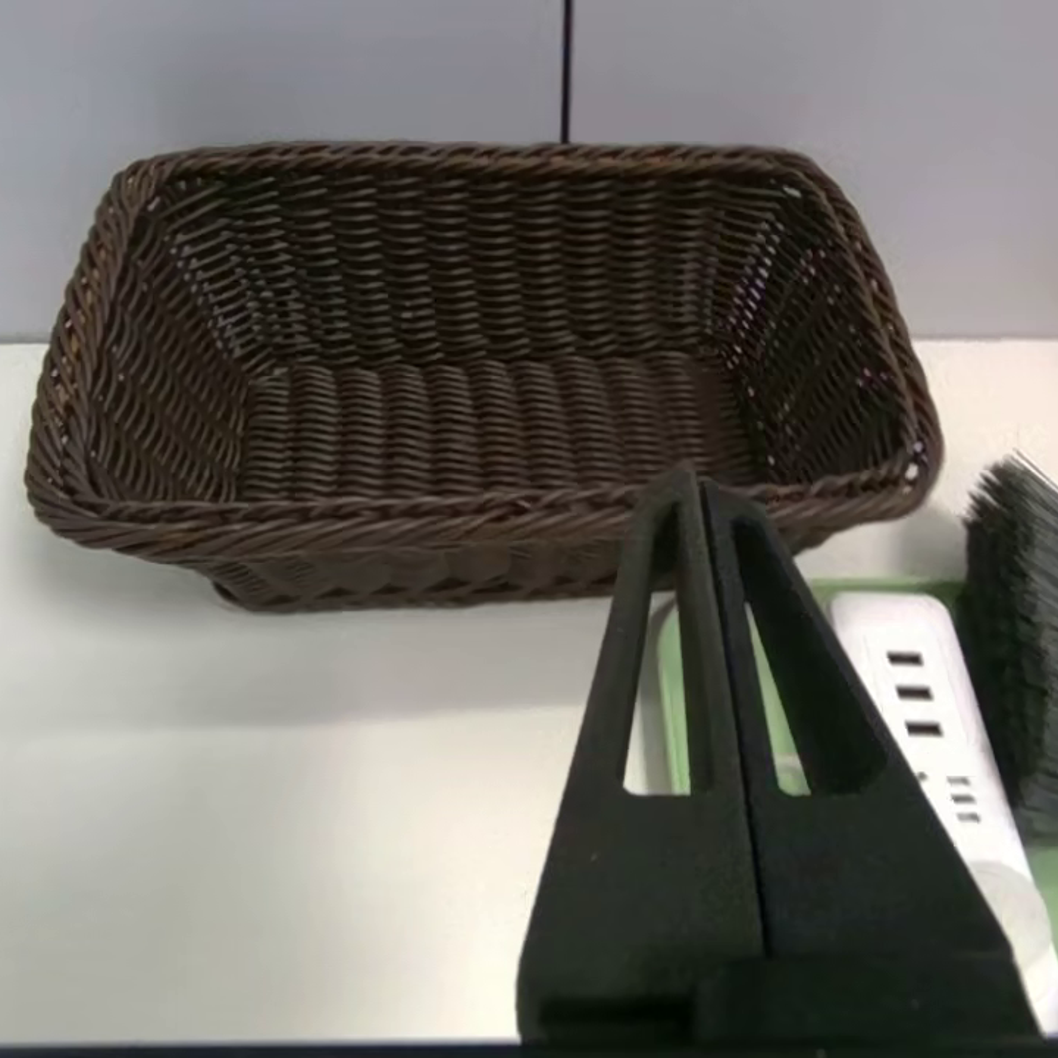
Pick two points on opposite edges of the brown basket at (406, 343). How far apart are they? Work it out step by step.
True size ≈ 30.1 cm
Opposite edges: (41, 376), (922, 376)
Size in the image = 922 − 41 = 881 px
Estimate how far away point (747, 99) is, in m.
0.395
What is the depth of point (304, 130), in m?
0.391
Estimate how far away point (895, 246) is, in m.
0.460
